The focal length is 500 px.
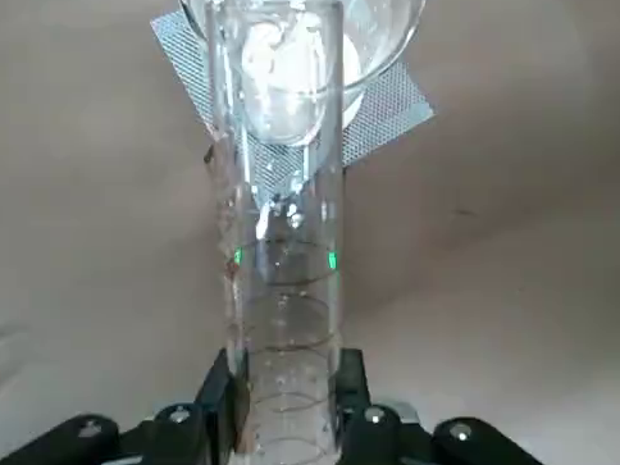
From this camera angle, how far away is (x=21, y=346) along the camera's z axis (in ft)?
1.29

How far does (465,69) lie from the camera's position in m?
0.45

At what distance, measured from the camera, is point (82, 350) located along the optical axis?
1.313ft

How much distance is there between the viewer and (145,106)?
16.19 inches

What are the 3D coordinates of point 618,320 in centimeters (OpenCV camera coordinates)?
(28.8, 8.3, 46.0)

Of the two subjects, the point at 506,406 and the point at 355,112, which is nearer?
the point at 355,112

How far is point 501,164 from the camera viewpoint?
449 mm

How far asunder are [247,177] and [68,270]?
13.46 inches

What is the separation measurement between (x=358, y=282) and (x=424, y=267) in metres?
0.06

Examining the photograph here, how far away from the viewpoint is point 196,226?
0.41 meters

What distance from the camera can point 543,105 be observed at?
1.497 feet

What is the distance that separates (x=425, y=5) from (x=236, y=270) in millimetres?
408

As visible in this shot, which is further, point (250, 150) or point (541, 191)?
point (541, 191)

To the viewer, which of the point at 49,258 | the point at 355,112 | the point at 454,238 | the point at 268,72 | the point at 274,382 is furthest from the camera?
the point at 454,238

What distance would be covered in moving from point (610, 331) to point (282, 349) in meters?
0.45

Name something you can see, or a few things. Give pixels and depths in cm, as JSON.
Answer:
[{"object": "graduated cylinder", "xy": [279, 270], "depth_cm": 11.9}]

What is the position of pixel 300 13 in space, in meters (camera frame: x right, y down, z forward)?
(-0.002, -0.046, 0.103)

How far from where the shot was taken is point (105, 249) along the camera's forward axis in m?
0.40
